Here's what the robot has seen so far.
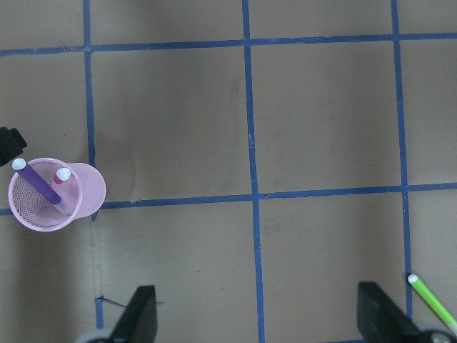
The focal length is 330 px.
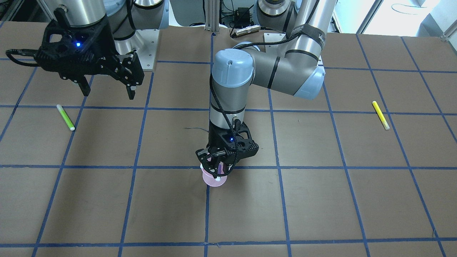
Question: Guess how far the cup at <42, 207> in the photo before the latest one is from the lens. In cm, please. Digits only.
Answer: 44.1

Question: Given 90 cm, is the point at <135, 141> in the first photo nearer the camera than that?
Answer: yes

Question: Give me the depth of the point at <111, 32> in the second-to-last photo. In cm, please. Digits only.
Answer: 50.5

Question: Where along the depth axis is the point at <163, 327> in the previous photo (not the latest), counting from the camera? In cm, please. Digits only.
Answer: 51.1

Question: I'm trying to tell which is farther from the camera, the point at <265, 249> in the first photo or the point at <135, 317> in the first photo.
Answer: point at <265, 249> in the first photo

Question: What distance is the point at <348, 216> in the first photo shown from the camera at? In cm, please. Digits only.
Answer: 52.3

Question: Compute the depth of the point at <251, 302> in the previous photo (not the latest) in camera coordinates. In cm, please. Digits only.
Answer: 51.7

